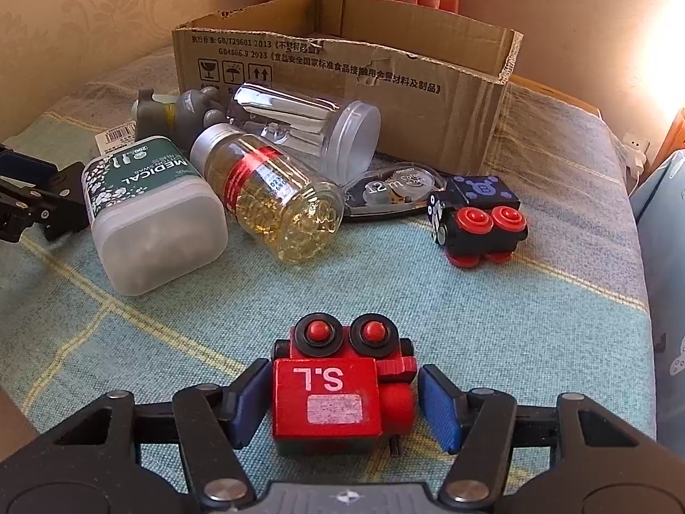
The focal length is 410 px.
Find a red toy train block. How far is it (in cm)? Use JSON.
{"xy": [341, 381], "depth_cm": 12.2}
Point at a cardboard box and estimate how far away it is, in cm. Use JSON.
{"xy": [436, 71], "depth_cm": 21.7}
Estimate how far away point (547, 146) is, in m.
0.331
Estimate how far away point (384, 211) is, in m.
0.232
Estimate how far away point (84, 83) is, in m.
0.351
